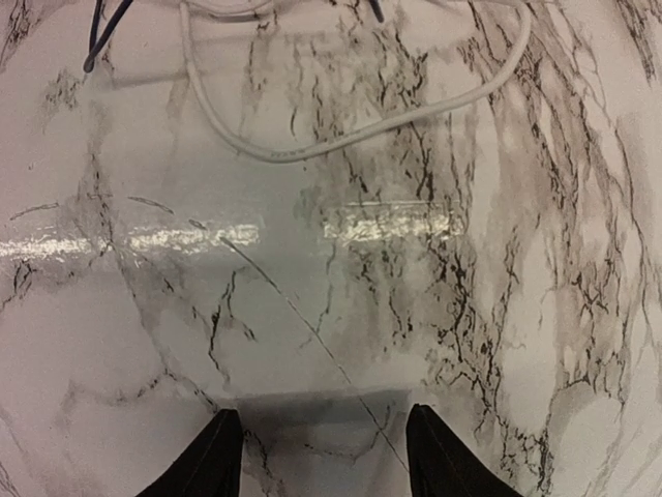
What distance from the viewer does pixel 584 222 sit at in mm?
102

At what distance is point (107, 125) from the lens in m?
0.087

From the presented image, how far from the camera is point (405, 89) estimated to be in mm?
94

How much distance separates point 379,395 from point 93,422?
0.094 m

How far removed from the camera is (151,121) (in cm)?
8.8

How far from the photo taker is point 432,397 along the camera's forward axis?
100 millimetres

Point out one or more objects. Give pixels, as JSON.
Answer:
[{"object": "white cord", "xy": [341, 145]}, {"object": "hair-thin strand", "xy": [310, 326]}]

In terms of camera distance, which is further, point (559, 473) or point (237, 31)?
point (559, 473)

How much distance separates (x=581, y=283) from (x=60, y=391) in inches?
7.23

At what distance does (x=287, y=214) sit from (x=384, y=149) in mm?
32

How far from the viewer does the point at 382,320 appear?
0.097 meters

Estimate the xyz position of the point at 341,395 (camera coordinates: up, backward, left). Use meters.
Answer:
(-0.043, -0.098, -0.006)

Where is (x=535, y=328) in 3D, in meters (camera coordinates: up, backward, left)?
(-0.028, -0.103, -0.071)

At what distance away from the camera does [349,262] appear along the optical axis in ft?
0.313

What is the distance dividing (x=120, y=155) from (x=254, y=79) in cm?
4.4

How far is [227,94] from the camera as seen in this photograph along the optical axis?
0.295 ft

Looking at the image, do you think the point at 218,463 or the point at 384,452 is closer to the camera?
the point at 218,463

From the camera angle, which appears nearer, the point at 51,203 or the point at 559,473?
the point at 51,203
